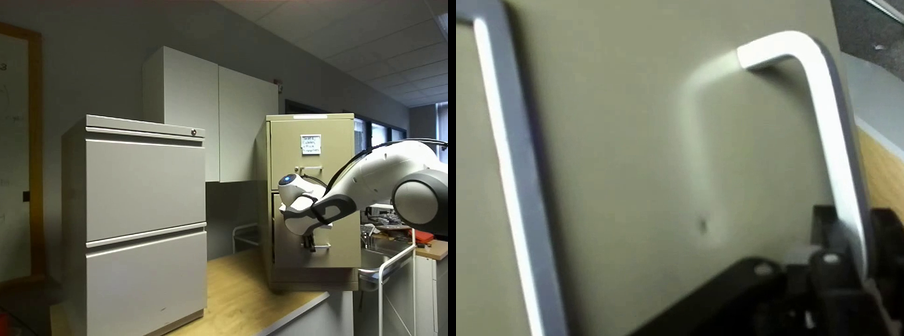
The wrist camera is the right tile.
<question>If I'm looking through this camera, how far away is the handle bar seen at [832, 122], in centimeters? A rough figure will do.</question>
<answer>15 cm</answer>
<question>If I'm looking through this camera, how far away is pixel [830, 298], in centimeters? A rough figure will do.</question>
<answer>10 cm</answer>
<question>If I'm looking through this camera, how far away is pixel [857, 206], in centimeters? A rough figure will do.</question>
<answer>15 cm</answer>
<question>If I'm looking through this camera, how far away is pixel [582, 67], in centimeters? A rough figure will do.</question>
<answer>14 cm</answer>
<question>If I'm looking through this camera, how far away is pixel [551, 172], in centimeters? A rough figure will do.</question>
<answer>13 cm</answer>
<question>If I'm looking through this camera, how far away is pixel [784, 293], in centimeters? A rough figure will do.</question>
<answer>12 cm</answer>
